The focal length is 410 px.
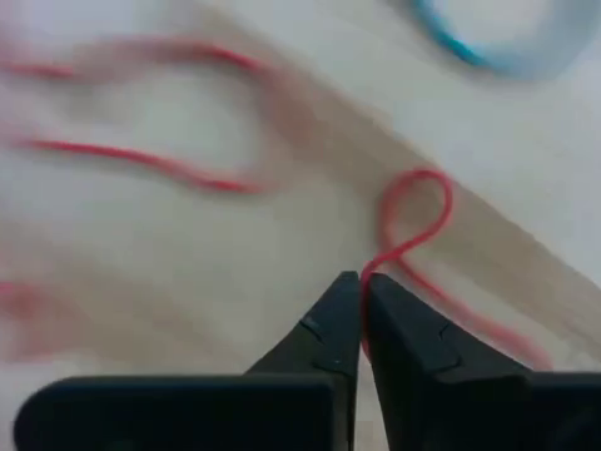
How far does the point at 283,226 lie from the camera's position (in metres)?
0.117

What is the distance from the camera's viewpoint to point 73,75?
115mm

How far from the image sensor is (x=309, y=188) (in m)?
0.115

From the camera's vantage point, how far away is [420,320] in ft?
0.249

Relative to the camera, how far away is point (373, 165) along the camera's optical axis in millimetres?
112

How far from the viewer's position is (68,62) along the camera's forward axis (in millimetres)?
115

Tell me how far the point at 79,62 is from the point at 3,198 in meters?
0.046

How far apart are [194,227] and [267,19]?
60 mm

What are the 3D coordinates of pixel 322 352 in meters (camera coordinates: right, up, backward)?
(0.004, -0.020, -0.064)

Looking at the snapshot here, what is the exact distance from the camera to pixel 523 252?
112mm

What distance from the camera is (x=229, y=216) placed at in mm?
118

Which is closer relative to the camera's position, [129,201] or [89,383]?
[89,383]

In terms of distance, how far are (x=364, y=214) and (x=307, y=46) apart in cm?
4.7

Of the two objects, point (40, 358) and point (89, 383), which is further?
point (40, 358)

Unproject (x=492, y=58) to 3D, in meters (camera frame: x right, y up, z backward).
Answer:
(0.050, 0.044, -0.103)

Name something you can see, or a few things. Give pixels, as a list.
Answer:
- red rubber band (415, 214)

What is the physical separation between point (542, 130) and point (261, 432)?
10.7 centimetres

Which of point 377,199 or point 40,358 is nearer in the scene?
point 377,199
